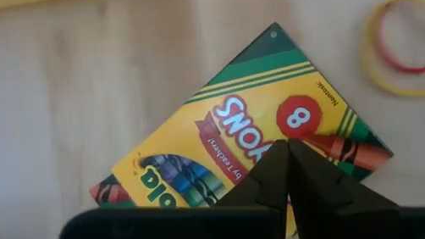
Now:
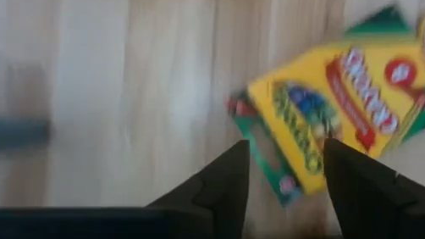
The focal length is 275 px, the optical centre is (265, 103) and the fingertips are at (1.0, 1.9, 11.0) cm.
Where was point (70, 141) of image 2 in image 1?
out of view
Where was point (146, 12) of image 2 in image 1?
[68, 91]
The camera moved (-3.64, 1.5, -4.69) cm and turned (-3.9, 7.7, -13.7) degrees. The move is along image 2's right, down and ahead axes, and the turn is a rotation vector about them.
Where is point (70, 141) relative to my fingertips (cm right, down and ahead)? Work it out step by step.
Match in image 1: out of view, so can't triangulate
Depth ~ 16.7 cm
Right of the camera ~ -12.0 cm
Down from the camera ~ 2.3 cm
Offset = (right, down, depth) - fingertips = (-12.0, 2.3, 16.7) - (1.0, 1.9, 11.0) = (-13.0, 0.4, 5.7) cm
Between the fingers? no
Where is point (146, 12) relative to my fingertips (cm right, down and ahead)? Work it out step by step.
Match in image 1: (68, 91)
Lens distortion: small
Without the rotation = (68, 91) rotated by (3.9, -7.7, 13.7) degrees = (15, 13)
Disparity in x = 15 - 146 = -131 px
Pixels from centre = 15 - 265 = -250 px
Depth = (focal length * move right - pixels from centre * move ahead) / disparity = (275 * (-3.64) - (-250) * (-4.69)) / (-131) = (-1001 - 1172.5) / (-131) = -2173.5 / (-131) = 16.6 cm
Right of the camera = (x - centre x) * depth / focal length = (146 - 265) * 16.6 / 275 = -7.2 cm
Down from the camera = (y - centre y) * depth / focal length = (12 - 103) * 16.6 / 275 = -5.5 cm
Offset = (right, down, depth) - fingertips = (-7.2, -5.5, 16.6) - (1.0, 1.9, 11.0) = (-8.2, -7.4, 5.6) cm
Between the fingers? no
